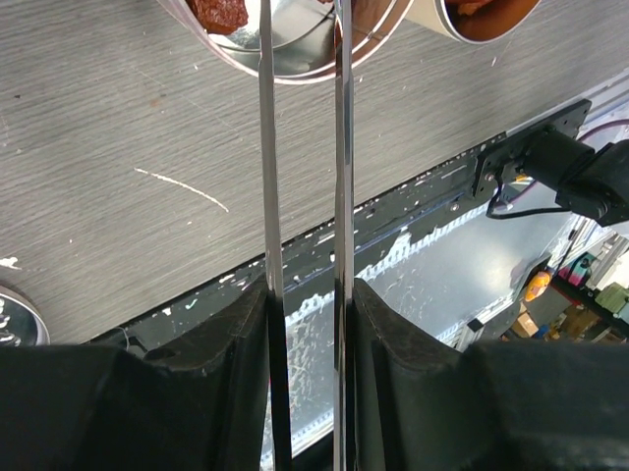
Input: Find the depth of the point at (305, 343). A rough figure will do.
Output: Around 0.50 metres.
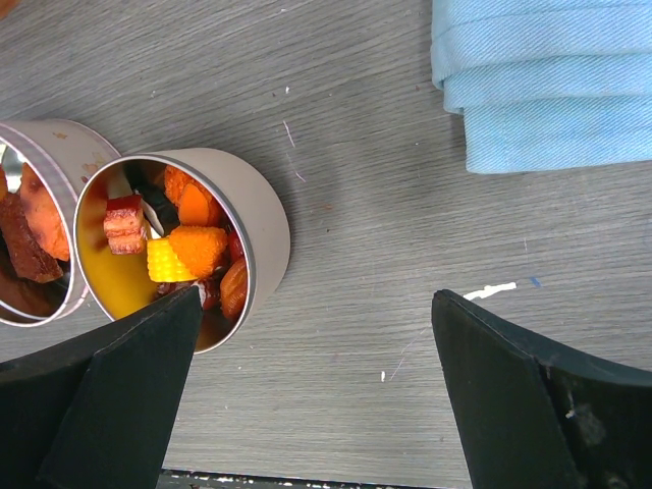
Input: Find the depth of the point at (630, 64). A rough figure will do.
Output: Around 0.15 metres.
